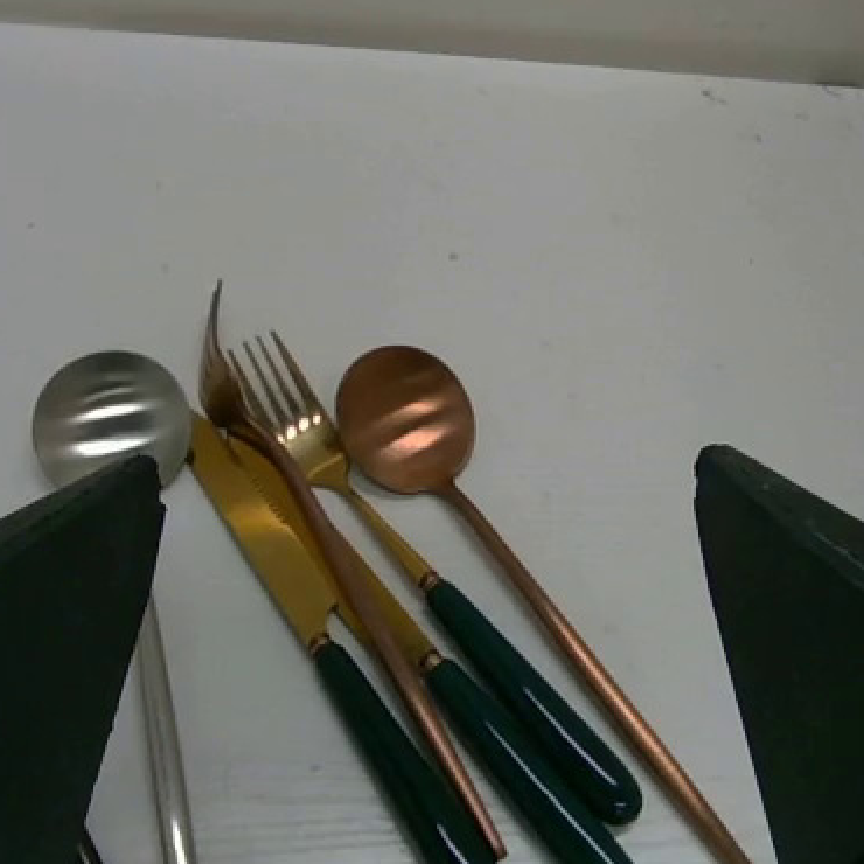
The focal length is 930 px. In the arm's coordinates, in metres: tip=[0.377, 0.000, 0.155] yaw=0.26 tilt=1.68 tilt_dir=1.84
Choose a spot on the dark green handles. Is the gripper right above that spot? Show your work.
Dark green handles: at (409, 813)
Spot straight below the gripper: (386, 793)
Gap right in the image ≈ 0.006 m
Gap up in the image ≈ -0.006 m
Image right, in the arm's axes = (cos(yaw), sin(yaw)) = (cos(0.26), sin(0.26)) = (0.966, 0.257)
Image up, in the arm's axes = (-sin(yaw), cos(yaw)) = (-0.257, 0.966)
Move = gap right × image right + gap up × image up = 0.006 × (0.966, 0.257) + (-0.006) × (-0.257, 0.966) = (0.007, -0.004) m
Goal = tip + move = (0.377, 0.000) + (0.007, -0.004) = (0.384, -0.004) m
Distance to move = √(0.007² + (-0.004)²) = 0.008 m
Lined up (within 0.02 m)? 0.008 < 0.02, so yes
